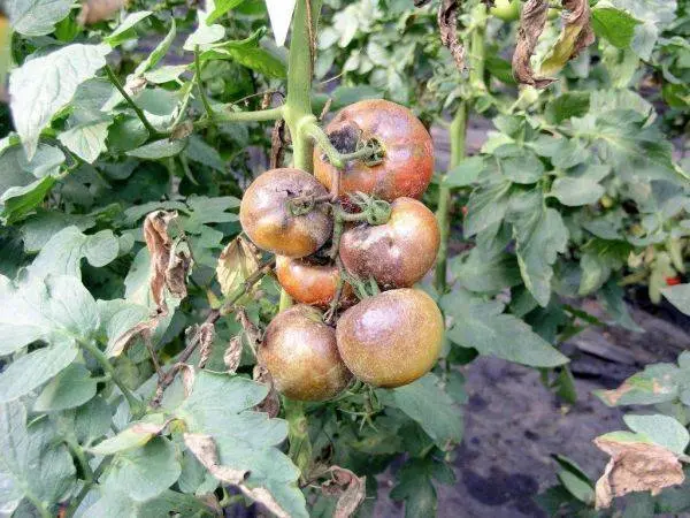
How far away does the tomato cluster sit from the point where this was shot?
It's about 0.606 m away.

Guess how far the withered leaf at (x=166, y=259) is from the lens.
The depth is 0.657 m.

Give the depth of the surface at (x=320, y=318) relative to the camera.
The camera is 0.646 m from the surface at (x=320, y=318).

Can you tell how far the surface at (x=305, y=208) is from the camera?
Maybe 0.601 m.

